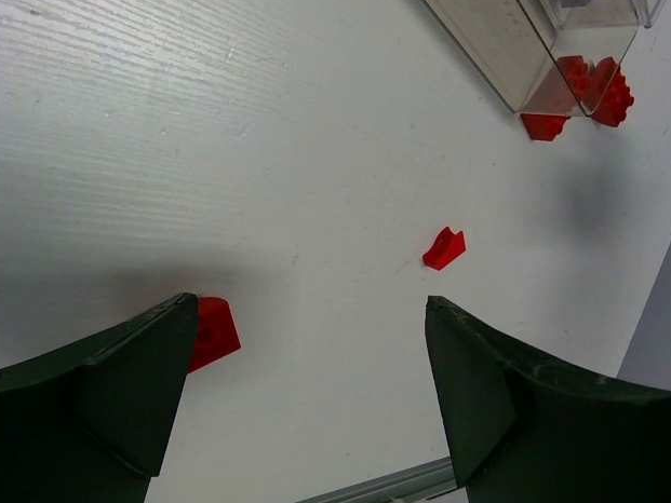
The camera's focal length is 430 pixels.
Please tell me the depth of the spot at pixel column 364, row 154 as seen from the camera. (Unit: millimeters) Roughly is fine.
277 millimetres
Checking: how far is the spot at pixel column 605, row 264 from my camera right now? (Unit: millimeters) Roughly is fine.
536 millimetres
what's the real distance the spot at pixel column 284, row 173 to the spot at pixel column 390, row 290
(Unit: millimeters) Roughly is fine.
132 millimetres
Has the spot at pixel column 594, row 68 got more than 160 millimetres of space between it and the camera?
yes
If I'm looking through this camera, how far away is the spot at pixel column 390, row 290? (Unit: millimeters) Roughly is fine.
328 millimetres
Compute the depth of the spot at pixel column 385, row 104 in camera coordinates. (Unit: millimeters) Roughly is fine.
275 millimetres
